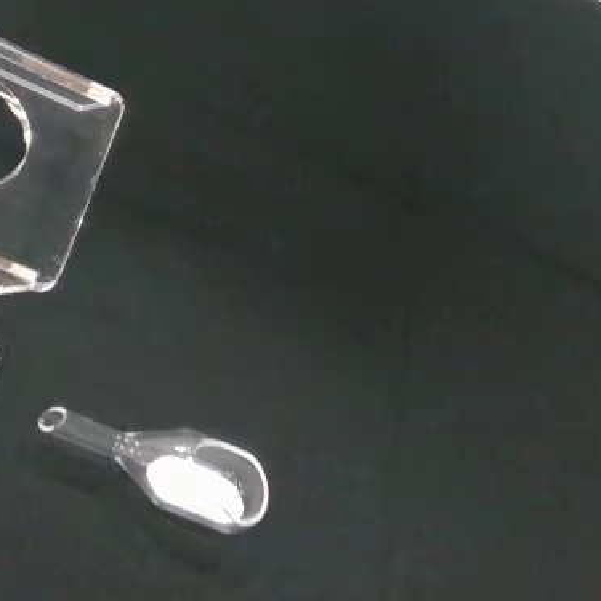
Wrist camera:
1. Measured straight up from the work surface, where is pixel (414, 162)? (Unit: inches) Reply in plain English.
Its height is 0.0 inches.
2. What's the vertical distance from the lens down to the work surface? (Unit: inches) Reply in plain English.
It's 15.6 inches up.
